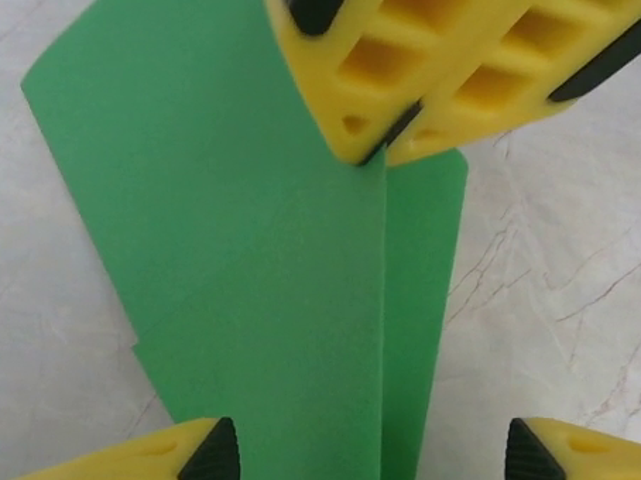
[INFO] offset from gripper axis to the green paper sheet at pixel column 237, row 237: left by 1.3 inches, up by 0.4 inches
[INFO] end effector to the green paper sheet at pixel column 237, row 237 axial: 2.3 inches
